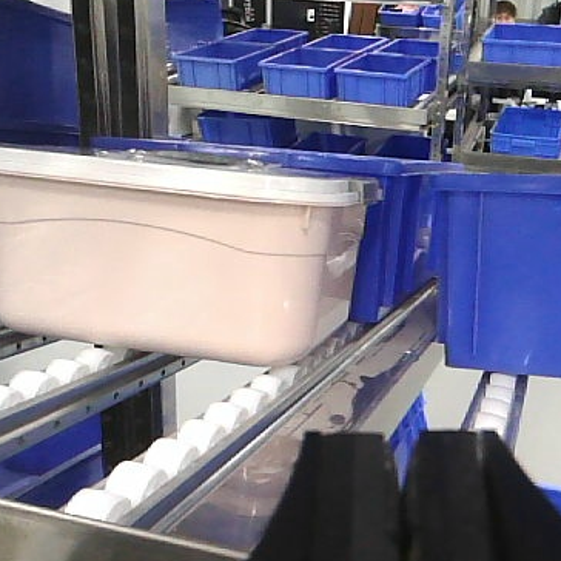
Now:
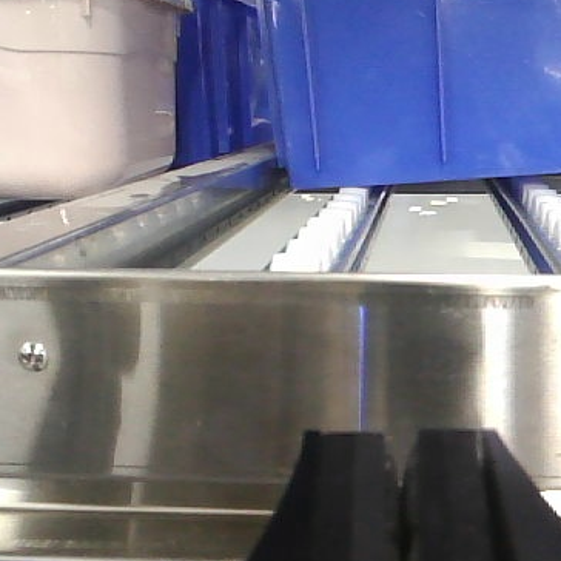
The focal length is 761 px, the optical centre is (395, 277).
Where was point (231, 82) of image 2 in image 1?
[402, 247]
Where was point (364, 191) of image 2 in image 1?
[513, 381]
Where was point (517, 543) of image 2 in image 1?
on the gripper
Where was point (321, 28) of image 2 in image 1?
[494, 236]
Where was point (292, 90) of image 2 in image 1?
[460, 284]
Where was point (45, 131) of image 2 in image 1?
[254, 315]
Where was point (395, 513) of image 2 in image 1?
on the gripper
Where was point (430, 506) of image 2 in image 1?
on the gripper
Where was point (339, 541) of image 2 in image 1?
on the gripper
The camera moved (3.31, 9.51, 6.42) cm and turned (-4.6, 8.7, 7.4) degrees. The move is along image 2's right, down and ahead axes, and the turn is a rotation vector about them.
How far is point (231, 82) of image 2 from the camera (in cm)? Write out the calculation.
Match in image 1: (402, 247)
Lens distortion: small
With the camera's turn undone = (402, 247) rotated by (4.6, -8.7, -7.4) degrees = (278, 192)
Disparity in y = 192 - 82 = 110 px
Pixels from centre = 192 - 277 = -85 px
Depth = (focal length * move down - pixels from centre * move ahead) / disparity = (761 * 9.51 - (-85) * 6.42) / 110 = (7237.11 - (-545.7)) / 110 = 7782.81 / 110 = 70.8 cm
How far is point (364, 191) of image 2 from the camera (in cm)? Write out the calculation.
Match in image 1: (513, 381)
Lens distortion: small
With the camera's turn undone = (513, 381) rotated by (4.6, -8.7, -7.4) degrees = (405, 310)
Disparity in y = 310 - 191 = 119 px
Pixels from centre = 310 - 277 = 33 px
Depth = (focal length * move down - pixels from centre * move ahead) / disparity = (761 * 9.51 - 33 * 6.42) / 119 = (7237.11 - 211.86) / 119 = 7025.25 / 119 = 59.0 cm
